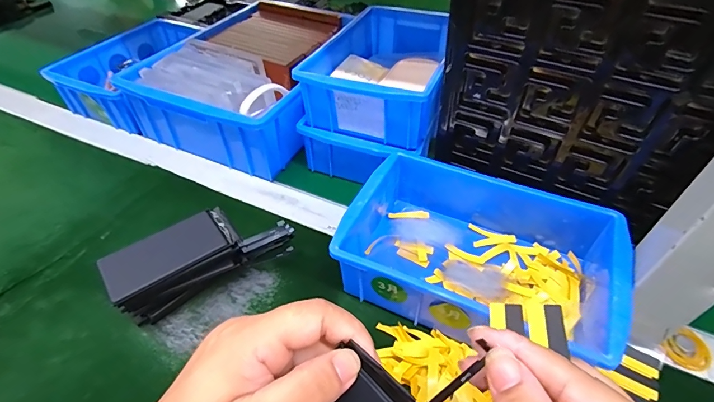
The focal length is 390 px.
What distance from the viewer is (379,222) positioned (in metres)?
0.362

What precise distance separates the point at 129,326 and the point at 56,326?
55 millimetres

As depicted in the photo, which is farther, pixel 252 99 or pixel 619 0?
pixel 252 99

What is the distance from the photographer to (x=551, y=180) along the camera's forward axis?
0.325 m

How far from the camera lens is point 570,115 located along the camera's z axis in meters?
0.277

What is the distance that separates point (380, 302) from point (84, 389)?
227 mm

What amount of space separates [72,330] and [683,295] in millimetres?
433

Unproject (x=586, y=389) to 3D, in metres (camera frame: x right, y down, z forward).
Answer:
(0.083, 0.068, 0.140)

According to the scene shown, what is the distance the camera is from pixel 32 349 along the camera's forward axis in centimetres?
28.9

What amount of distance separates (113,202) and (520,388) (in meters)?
0.410

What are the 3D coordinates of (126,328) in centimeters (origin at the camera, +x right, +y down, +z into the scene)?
(-18.2, 10.1, 30.4)

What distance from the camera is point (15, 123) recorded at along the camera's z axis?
51.8cm

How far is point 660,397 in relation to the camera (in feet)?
0.845

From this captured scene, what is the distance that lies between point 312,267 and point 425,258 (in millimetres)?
105

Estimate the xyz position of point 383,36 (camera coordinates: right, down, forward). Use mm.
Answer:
(33, -208, 488)

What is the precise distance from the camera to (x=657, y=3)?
0.673 feet

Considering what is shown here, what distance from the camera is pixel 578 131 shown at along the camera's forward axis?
0.281 m

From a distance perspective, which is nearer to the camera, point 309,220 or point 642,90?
point 642,90

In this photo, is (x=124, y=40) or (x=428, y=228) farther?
(x=124, y=40)

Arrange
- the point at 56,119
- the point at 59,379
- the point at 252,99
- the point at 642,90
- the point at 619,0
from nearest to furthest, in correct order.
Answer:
1. the point at 619,0
2. the point at 642,90
3. the point at 59,379
4. the point at 252,99
5. the point at 56,119

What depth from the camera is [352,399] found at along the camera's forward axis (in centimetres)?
17.6

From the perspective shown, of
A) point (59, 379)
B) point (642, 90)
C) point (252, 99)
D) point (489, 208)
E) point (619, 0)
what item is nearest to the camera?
point (619, 0)

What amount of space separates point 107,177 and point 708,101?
20.61 inches
